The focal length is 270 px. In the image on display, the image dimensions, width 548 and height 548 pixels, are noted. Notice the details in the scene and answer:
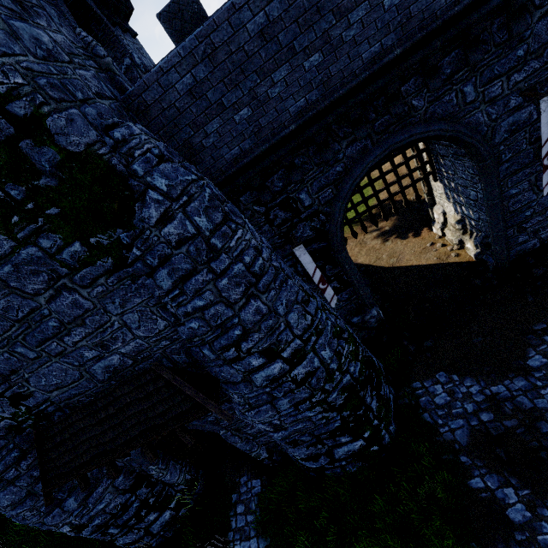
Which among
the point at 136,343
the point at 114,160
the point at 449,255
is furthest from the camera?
the point at 449,255

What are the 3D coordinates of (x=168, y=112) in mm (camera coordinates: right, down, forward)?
(-2393, -3652, 6199)

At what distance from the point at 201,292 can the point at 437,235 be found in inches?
500

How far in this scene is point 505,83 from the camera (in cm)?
705

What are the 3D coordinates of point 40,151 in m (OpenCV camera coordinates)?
(-3.37, -1.76, 3.96)

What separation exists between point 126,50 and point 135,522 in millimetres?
15343

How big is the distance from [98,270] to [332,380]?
5748mm

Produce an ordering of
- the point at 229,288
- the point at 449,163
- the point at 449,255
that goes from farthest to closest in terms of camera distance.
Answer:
the point at 449,255
the point at 449,163
the point at 229,288

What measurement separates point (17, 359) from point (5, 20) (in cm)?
617

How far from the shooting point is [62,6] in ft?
18.2

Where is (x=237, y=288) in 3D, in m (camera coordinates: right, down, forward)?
(-0.73, 0.28, 5.50)

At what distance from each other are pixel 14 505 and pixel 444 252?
1799 centimetres

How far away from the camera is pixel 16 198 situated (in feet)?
14.0

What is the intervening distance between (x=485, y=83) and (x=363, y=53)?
358 centimetres

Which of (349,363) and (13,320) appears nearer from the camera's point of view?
(13,320)

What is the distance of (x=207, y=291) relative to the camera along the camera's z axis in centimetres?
539

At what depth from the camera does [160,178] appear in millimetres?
4652

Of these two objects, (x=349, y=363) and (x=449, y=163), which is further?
(x=449, y=163)

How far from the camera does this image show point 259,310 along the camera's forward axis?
5.81m

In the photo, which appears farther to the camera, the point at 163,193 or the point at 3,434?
the point at 3,434

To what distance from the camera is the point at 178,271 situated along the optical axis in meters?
5.16

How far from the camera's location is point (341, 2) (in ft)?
18.1

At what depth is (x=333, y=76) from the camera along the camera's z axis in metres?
6.16
